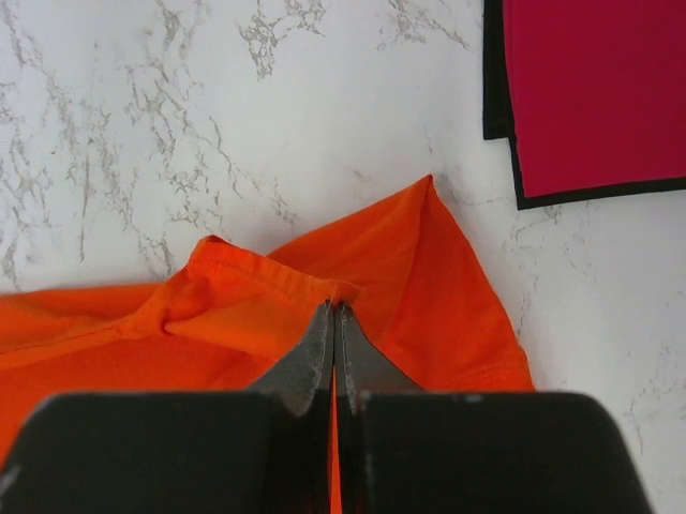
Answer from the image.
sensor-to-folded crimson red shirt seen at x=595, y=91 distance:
0.227m
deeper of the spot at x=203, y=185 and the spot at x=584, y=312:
The spot at x=203, y=185
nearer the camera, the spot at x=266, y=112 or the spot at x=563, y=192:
The spot at x=563, y=192
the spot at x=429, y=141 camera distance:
0.273m
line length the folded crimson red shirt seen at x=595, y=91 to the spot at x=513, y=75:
0.044m
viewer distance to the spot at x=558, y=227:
0.250m
